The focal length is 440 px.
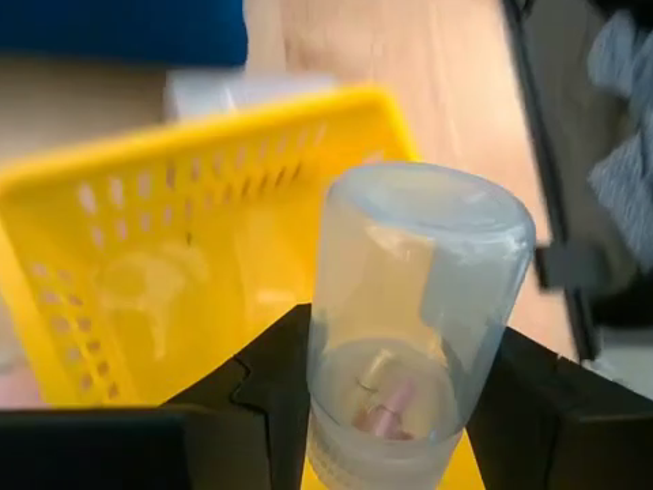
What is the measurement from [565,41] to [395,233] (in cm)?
30.9

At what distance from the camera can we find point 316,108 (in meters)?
0.135

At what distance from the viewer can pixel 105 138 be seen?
0.156 meters

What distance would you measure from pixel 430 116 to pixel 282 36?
0.084 meters

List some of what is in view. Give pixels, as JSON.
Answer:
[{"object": "clear plastic vial", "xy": [411, 320]}]

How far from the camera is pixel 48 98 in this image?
0.151m

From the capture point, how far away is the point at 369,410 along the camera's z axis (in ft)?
0.244

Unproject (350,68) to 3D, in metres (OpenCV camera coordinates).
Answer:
(0.012, -0.084, 0.211)

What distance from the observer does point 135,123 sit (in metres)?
0.161

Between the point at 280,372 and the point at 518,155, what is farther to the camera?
the point at 518,155

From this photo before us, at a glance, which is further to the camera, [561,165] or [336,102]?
[561,165]

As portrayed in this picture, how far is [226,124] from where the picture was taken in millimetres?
129

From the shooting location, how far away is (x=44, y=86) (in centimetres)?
15.1

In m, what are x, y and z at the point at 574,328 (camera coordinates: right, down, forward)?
(0.140, 0.047, 0.242)

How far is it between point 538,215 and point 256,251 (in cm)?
16.8

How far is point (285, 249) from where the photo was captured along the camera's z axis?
0.176 meters

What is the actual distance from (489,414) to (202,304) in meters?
0.110

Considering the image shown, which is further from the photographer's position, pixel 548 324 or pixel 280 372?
pixel 548 324
